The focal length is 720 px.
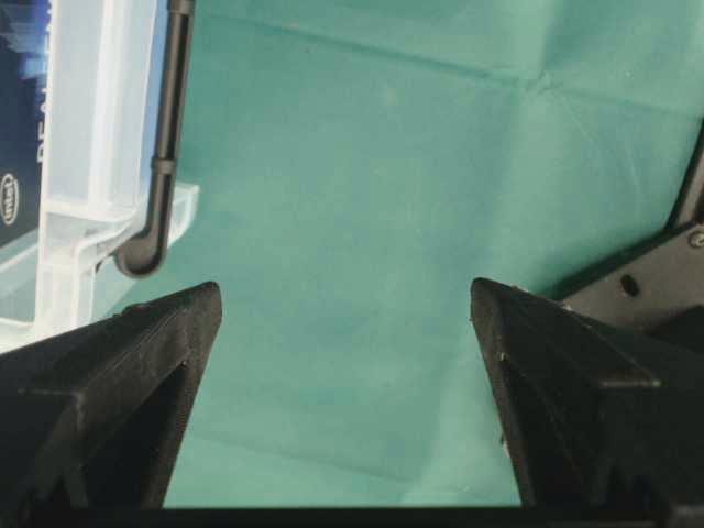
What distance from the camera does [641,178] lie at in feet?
1.23

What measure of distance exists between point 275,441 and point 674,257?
248 millimetres

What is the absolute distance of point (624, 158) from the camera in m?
0.37

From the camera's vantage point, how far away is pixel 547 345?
0.11m

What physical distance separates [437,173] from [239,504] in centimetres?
24.2

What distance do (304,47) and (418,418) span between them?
22.0cm

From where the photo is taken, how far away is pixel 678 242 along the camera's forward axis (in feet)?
1.17

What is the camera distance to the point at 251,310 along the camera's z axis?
1.351ft

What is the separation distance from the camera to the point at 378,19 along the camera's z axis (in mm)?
359

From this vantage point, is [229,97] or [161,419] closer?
[161,419]

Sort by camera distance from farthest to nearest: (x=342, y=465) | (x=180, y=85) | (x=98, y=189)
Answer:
1. (x=342, y=465)
2. (x=180, y=85)
3. (x=98, y=189)

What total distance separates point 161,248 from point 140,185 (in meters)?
0.06

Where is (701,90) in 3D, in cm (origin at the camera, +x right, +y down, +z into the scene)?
(17.8, -9.2, 36.0)

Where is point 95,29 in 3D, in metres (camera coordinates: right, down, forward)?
(-0.073, -0.070, 0.206)

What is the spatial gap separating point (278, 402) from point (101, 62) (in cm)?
26.2

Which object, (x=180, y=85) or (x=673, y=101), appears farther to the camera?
(x=673, y=101)

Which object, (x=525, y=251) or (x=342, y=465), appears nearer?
(x=525, y=251)

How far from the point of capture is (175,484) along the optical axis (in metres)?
0.45

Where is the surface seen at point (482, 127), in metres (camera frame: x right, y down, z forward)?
(0.070, -0.076, 0.372)

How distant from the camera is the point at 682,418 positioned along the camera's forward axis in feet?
0.27

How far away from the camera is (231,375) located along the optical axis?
42.5cm

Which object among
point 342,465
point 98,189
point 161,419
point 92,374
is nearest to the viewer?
point 92,374

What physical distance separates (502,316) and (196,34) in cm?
28.6
